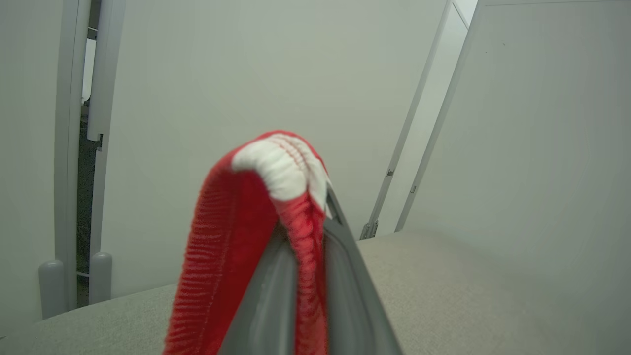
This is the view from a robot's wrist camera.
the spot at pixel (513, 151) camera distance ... 76.6 cm.
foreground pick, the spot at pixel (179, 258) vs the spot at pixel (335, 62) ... The spot at pixel (179, 258).
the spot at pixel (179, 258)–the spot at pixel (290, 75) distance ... 55.5 cm.
